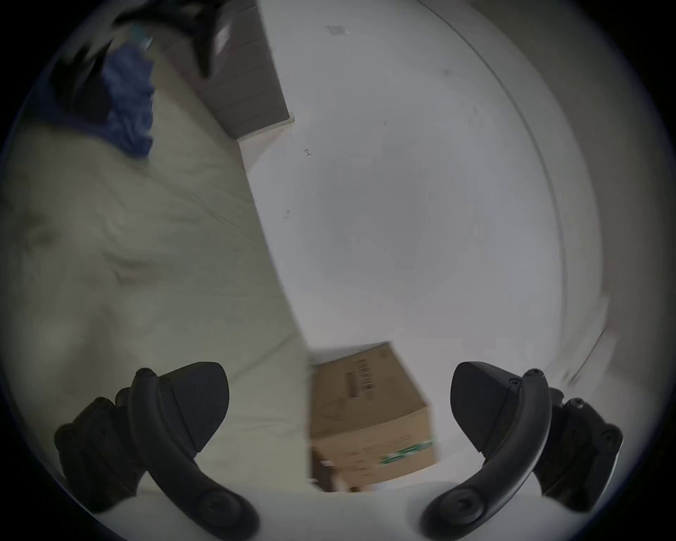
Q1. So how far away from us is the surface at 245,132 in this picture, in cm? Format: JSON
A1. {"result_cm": 89.0}

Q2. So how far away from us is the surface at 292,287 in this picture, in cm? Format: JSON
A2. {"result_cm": 112.3}

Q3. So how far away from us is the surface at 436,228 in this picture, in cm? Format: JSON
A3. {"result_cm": 112.9}

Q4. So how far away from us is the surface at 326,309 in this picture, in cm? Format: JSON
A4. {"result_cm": 114.1}

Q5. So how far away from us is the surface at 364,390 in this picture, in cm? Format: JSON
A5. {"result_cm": 85.7}

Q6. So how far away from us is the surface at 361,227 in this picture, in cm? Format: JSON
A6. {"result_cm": 111.6}

